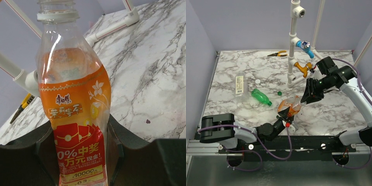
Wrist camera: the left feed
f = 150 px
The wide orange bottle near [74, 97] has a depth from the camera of 10.1 cm.
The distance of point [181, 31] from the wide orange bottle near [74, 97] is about 40.7 cm.
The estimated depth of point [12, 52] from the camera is 63.5 cm.
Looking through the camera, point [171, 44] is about 38.0 cm away.
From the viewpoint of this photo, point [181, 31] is 38.8 cm away.
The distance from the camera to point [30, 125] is 52.8 cm.
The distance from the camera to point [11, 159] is 4.7 cm.
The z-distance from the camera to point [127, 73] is 40.4 cm.
